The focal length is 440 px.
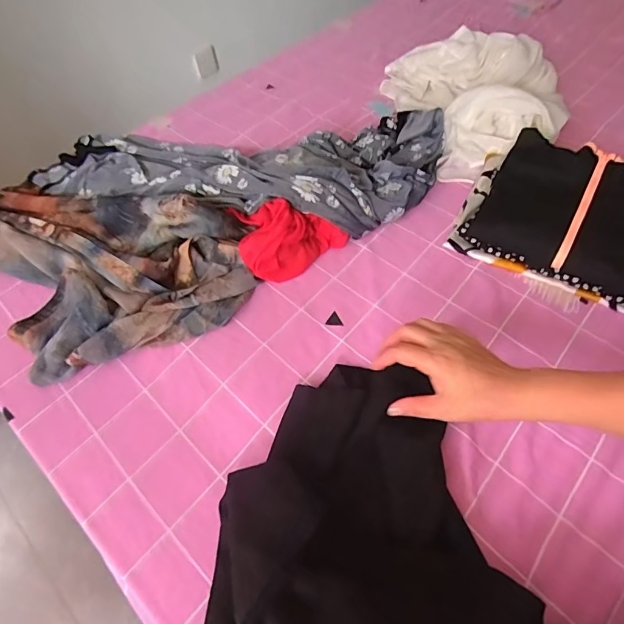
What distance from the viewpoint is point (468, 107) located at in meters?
0.818

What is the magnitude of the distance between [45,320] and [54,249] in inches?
5.09

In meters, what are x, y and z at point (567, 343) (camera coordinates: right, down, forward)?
(0.334, 0.042, 0.575)

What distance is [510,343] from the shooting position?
58.2cm

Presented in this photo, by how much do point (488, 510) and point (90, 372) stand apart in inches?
20.53

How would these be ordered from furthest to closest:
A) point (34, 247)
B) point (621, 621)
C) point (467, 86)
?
point (467, 86) > point (34, 247) > point (621, 621)

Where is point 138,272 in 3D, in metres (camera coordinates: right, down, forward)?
(-0.247, -0.056, 0.630)

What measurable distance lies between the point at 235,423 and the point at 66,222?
0.465 metres

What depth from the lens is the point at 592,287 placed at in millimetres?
599

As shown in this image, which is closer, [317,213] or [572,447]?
[572,447]

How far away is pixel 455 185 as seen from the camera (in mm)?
780

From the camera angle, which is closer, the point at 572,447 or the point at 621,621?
the point at 621,621

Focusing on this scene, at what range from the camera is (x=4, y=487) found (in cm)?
117.1

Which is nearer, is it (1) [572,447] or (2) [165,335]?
(1) [572,447]

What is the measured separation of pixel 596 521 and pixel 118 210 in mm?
756

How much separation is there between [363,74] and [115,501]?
3.399ft

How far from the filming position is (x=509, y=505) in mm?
475

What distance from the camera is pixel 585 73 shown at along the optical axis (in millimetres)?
1025

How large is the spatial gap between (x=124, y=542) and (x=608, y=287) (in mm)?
671

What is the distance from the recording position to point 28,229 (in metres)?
0.741

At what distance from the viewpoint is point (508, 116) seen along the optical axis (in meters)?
0.779

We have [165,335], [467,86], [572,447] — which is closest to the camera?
[572,447]

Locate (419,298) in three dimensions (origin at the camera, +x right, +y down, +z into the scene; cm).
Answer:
(15.6, -2.0, 63.8)
